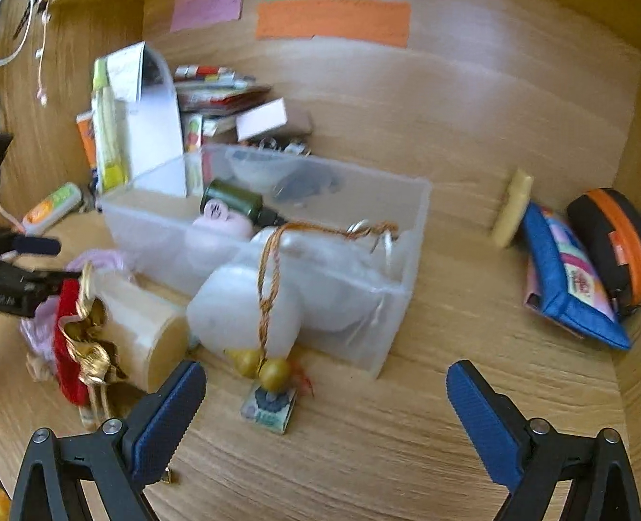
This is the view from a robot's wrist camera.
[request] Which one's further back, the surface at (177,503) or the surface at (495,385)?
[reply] The surface at (495,385) is further away.
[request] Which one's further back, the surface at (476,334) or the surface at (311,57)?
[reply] The surface at (311,57) is further away.
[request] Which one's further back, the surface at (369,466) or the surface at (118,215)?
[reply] The surface at (118,215) is further away.
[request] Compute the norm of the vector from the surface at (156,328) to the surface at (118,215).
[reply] It's about 4.6 inches.
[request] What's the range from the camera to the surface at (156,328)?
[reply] 5.3 inches, roughly.
